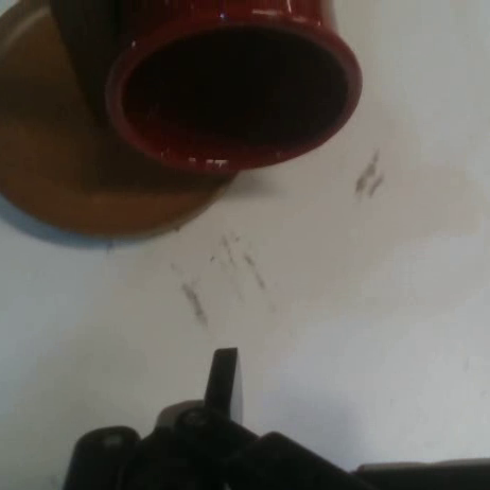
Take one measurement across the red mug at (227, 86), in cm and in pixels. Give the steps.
Actual size: about 9.8 cm
Opposite edges: (106, 86), (362, 86)
Apparent size = 362 - 106 = 256 px
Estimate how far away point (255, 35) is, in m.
0.315
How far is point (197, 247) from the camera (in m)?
0.323
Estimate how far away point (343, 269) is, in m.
0.324
